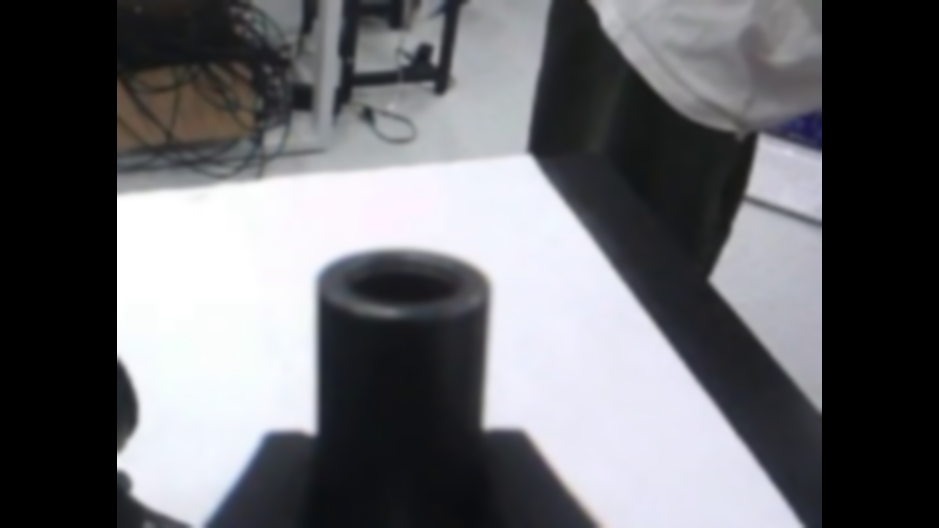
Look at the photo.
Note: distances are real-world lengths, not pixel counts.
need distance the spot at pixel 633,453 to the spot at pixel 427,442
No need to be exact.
0.61 m
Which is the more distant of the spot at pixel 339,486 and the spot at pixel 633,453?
the spot at pixel 633,453
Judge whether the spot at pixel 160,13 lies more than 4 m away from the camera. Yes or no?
no
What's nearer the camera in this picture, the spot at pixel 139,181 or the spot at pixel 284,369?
the spot at pixel 284,369
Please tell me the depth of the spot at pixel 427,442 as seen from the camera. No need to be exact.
0.11 m
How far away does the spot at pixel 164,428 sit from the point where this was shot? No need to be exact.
0.65 m
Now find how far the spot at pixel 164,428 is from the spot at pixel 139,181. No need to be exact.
1.44 m
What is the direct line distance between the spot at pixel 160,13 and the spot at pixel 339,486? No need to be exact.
2.16 m
